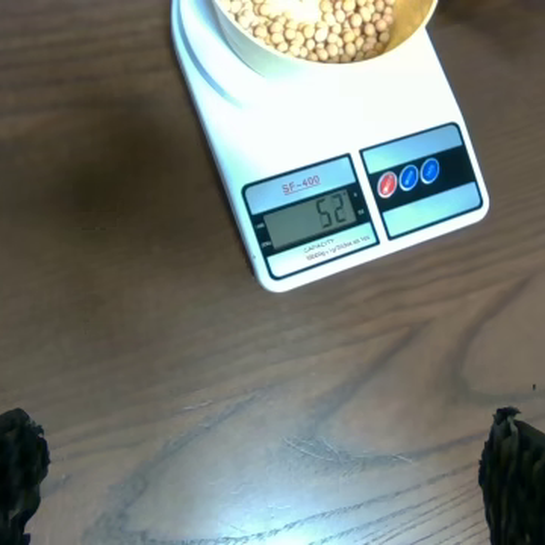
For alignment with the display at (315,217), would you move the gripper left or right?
Right, judging by the image.
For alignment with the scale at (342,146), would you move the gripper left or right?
Right, judging by the image.
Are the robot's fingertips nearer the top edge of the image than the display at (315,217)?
No.
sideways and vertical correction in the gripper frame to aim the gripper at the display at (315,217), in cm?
The sideways and vertical offset from the gripper's axis to the display at (315,217) is 2.6 centimetres to the right and 2.2 centimetres down.
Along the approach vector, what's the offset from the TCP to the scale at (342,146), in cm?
Estimated 21.4 centimetres.
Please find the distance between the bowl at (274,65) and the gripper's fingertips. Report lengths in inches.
The fingertips are 7.6 inches from the bowl at (274,65).
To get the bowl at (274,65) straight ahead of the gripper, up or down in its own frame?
To aim directly at the bowl at (274,65), the end effector must shift, in its own frame, up.
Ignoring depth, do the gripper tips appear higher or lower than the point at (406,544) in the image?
The gripper tips are higher in the image.
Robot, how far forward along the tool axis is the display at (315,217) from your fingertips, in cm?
Something like 19.3 centimetres.
